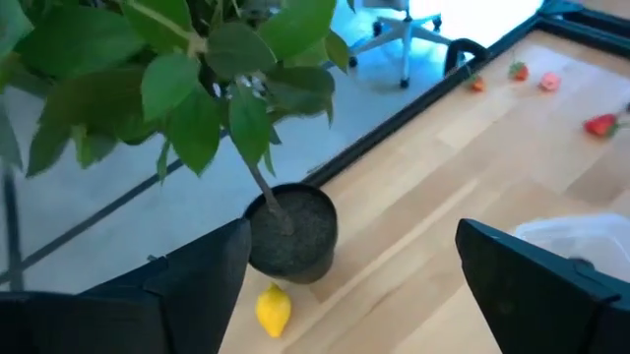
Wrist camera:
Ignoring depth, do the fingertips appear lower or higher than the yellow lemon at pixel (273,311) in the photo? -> In the photo, the fingertips appear higher than the yellow lemon at pixel (273,311).
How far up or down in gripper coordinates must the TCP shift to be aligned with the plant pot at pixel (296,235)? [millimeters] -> The up/down move of the end effector in its own frame that lines it up with the plant pot at pixel (296,235) is 140 mm down.
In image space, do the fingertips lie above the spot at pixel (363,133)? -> No.
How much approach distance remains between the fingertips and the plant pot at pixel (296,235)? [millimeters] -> Around 246 mm forward.
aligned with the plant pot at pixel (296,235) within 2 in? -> No.
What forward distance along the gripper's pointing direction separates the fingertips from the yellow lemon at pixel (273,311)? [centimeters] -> The yellow lemon at pixel (273,311) is 22.3 cm ahead.
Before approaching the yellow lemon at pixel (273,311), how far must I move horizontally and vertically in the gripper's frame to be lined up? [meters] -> Aligning the claw with the yellow lemon at pixel (273,311) in the tool frame takes 0.067 m left and 0.236 m down.
